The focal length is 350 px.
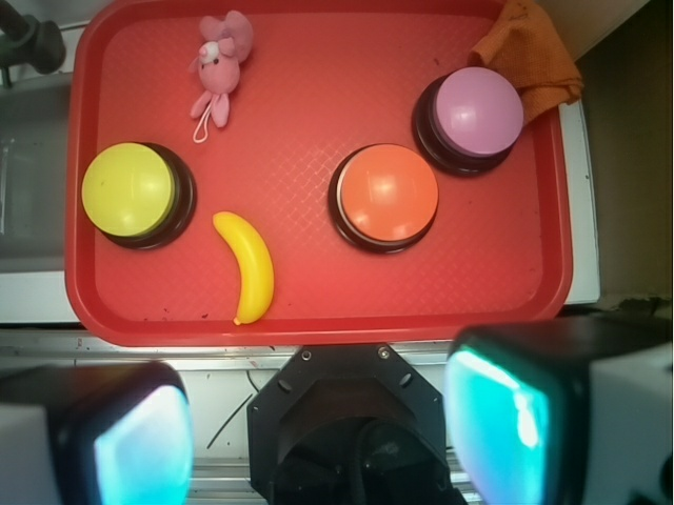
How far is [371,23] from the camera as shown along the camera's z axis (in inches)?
11.58

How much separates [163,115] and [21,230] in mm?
162

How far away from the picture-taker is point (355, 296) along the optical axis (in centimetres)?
28.2

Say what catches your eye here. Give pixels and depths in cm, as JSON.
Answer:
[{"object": "pink plush toy", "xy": [219, 63], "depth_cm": 26.5}, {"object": "banana", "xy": [250, 266], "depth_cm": 26.1}, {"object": "red tray", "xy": [317, 305], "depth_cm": 28.0}]

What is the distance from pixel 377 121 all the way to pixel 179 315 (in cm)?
22.8

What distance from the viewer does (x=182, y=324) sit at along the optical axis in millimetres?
274

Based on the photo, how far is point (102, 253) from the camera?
0.913ft

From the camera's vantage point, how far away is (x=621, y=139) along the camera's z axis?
263 mm

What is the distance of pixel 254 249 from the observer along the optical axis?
0.864ft

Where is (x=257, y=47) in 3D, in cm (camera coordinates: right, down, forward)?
(-5.4, -18.0, 29.1)

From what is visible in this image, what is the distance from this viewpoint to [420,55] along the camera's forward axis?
294 mm

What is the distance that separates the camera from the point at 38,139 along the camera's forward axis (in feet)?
0.96

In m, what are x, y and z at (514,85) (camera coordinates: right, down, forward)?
(0.156, -0.138, 0.267)

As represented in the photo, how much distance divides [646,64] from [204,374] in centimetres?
42.2

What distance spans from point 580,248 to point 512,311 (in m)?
0.09
